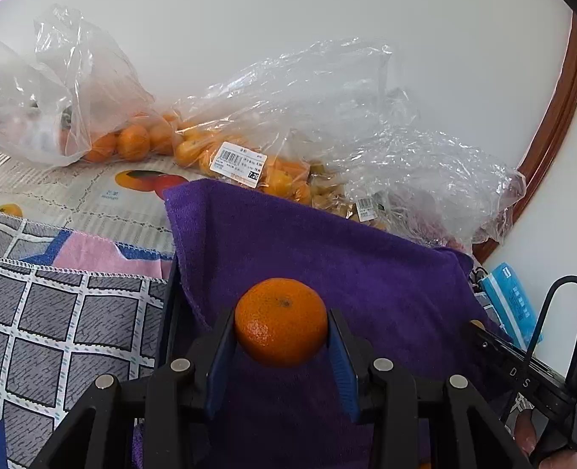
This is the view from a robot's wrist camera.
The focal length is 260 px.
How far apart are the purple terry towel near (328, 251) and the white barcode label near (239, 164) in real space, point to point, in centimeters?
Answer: 12.9
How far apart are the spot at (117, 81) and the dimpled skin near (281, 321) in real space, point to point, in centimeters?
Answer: 22.7
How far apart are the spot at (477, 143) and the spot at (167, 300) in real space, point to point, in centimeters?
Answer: 57.3
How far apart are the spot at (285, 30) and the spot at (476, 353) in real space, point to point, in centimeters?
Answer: 44.1
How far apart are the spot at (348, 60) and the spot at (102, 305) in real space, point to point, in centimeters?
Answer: 30.7
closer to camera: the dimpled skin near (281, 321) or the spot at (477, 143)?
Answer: dimpled skin near (281, 321)
